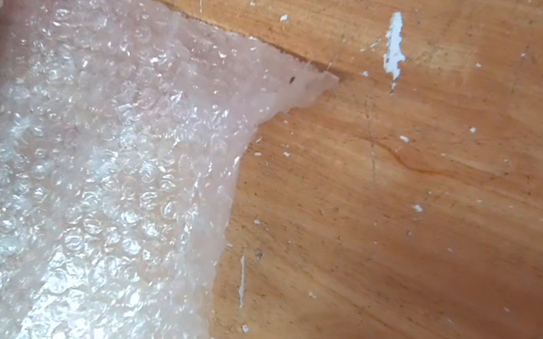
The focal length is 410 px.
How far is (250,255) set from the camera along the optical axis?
0.18m

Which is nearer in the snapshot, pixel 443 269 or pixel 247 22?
pixel 443 269

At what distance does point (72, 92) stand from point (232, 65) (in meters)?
0.08

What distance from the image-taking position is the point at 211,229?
182mm

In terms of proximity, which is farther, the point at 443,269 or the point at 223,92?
the point at 223,92

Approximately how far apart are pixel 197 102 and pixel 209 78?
1.2cm

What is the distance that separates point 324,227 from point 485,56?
92mm

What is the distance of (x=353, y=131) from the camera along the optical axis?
0.19 meters

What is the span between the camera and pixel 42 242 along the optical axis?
0.18m

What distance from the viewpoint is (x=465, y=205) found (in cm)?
17.9

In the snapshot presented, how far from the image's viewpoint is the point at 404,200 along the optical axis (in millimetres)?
180

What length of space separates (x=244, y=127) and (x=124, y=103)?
62 mm

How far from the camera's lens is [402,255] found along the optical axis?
17.6 cm

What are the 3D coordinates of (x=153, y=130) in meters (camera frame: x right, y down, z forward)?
(-0.058, -0.018, 0.193)

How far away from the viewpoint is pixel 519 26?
0.19 m

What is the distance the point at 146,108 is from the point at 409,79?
11.8cm

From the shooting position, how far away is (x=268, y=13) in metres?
0.20

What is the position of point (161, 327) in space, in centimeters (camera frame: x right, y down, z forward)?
(-4.9, 6.5, 17.4)

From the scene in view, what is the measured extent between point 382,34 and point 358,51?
12 millimetres

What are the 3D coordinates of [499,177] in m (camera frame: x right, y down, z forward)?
(0.086, 0.003, 0.180)
